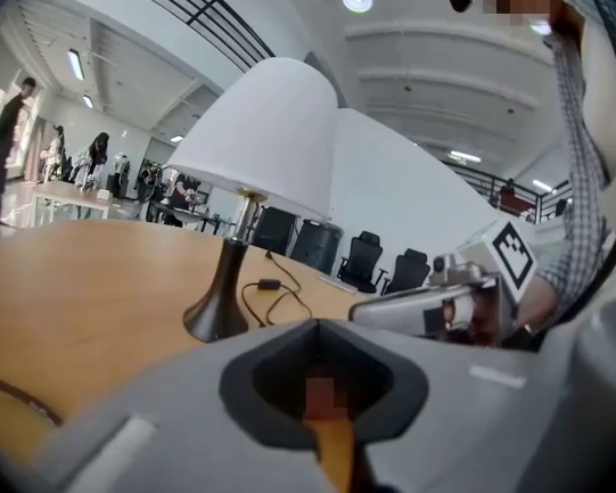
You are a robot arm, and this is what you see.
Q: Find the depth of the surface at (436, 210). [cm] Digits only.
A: 213
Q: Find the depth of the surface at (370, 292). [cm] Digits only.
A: 198
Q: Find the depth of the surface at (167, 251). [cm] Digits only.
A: 38
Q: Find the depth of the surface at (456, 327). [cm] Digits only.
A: 10
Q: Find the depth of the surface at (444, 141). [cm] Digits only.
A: 393
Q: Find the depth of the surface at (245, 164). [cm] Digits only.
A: 12
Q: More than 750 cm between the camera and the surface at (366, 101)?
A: no
